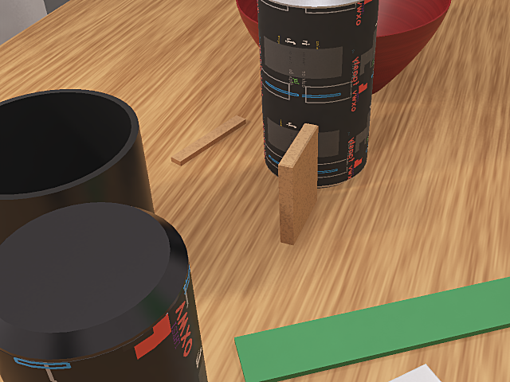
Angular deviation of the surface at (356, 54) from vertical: 0 deg
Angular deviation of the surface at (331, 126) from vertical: 0 deg
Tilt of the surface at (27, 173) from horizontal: 89 deg
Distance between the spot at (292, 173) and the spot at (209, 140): 4.9 inches
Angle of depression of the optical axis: 38 deg
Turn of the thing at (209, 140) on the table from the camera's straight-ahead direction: 43 deg
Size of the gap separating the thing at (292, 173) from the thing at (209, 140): 3.4 inches
